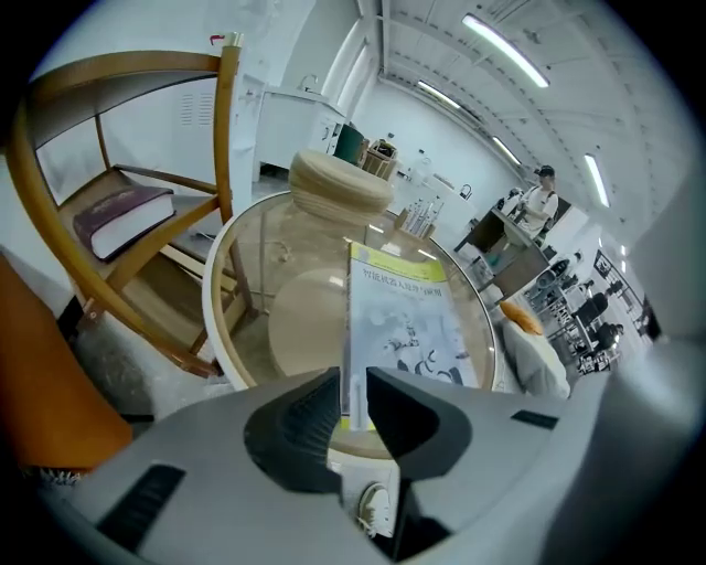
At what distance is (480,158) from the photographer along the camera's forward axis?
3.86 metres

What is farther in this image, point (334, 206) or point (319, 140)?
point (319, 140)

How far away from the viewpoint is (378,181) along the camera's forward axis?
33.4cm

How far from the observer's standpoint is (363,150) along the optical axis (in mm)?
2934

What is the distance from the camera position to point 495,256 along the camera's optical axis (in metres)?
1.70

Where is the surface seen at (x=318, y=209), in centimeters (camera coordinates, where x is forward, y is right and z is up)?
(29.9, -6.3, 14.7)

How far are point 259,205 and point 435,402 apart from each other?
0.37 metres

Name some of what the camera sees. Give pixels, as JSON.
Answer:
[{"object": "dark book", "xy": [120, 215]}]

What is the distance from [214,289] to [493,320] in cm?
203.0

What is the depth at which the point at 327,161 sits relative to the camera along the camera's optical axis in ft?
0.93

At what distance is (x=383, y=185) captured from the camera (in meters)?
0.33

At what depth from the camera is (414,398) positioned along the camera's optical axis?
2.51 inches

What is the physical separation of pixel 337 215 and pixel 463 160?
21.823 feet

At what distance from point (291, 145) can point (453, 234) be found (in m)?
2.81

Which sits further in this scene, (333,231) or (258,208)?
(333,231)

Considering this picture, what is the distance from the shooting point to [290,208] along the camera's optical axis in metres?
0.31

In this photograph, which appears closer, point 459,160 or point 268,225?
point 268,225

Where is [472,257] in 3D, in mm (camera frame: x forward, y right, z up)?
(2311, 1952, 449)
